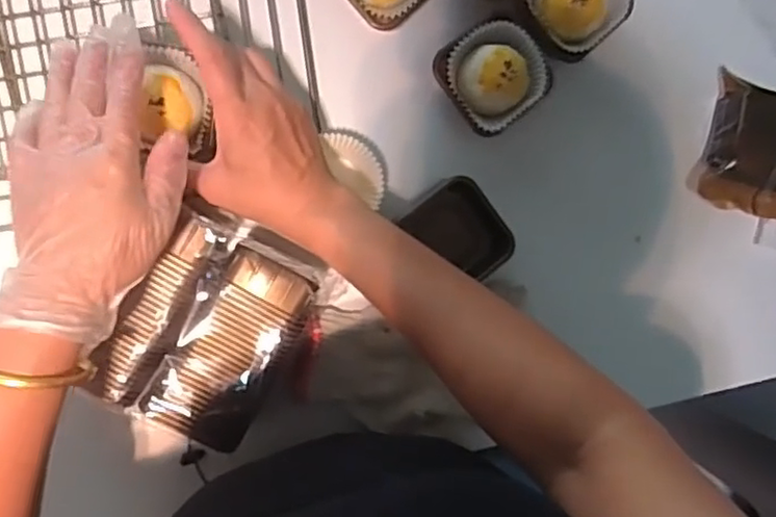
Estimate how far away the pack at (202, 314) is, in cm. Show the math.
Endpoints: (263, 238), (151, 421)
Real size ≈ 15.5 cm
Size in pixels = √((263 - 151)² + (421 - 238)²) = 215 px
Focal length ≈ 660 px
Depth = focal length × real size / size in pixels = 660 × 15.5 / 215 = 47.6 cm
